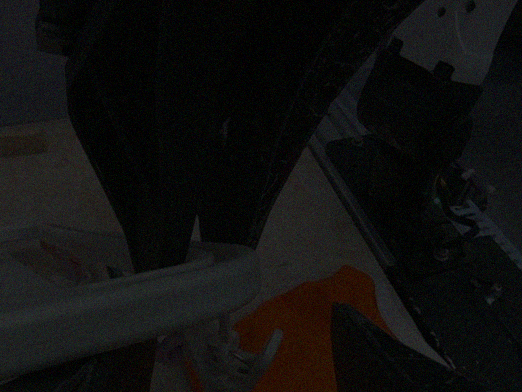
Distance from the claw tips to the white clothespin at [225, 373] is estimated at 1.9 centimetres.
